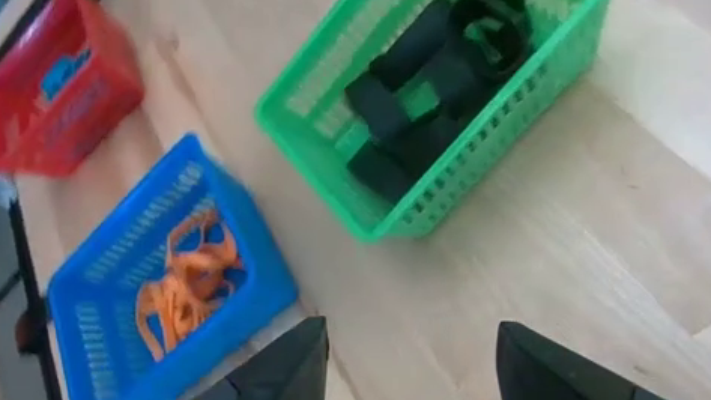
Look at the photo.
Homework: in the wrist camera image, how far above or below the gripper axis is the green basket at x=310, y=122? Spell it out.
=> three centimetres up
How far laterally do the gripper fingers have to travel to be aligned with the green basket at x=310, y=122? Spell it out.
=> four centimetres to the left
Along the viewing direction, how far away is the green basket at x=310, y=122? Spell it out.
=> twenty-seven centimetres
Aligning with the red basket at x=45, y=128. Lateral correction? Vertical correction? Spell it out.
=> twenty-seven centimetres to the left, one centimetre up
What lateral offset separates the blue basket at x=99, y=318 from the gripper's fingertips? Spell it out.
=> nineteen centimetres to the left
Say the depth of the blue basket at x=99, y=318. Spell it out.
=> thirty-three centimetres
